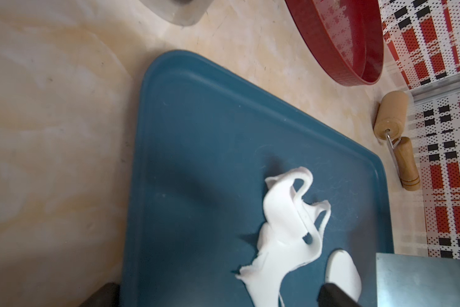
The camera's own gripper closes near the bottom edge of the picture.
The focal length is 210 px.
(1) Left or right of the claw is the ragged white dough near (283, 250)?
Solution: right
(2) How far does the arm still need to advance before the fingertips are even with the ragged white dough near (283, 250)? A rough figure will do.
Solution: 2 inches
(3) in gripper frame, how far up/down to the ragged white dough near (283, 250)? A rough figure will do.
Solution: down 1 inch
